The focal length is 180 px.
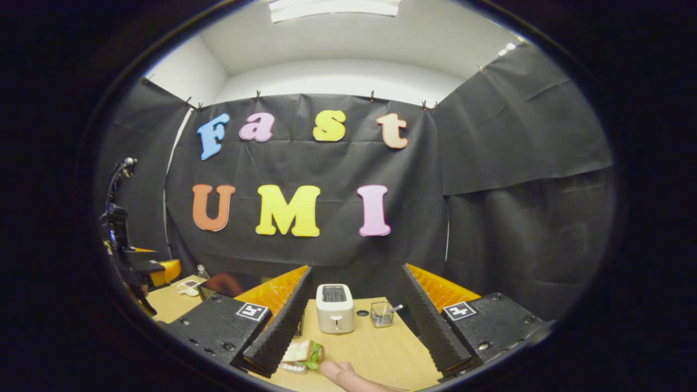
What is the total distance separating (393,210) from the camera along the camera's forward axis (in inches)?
37.05

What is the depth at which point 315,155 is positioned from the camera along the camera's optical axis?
3.089 feet

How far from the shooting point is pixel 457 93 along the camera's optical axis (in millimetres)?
747

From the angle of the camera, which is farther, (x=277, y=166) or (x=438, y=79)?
(x=438, y=79)

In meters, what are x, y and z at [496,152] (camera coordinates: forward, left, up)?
(0.567, -0.671, 0.246)

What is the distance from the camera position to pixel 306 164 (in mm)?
931

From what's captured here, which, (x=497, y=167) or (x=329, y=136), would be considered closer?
(x=497, y=167)

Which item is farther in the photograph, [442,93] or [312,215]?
[442,93]

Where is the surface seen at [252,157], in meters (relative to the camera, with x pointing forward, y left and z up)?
(0.894, 0.584, 0.284)

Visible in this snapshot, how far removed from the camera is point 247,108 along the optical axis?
90.8 centimetres

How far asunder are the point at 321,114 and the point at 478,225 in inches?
45.56

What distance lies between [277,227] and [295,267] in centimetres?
25.9

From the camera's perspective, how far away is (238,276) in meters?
0.758

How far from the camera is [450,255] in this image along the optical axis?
876 millimetres

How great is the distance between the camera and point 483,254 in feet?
2.052

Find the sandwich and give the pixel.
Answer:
(302, 355)

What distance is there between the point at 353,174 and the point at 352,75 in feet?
3.240

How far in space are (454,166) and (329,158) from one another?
0.738 m
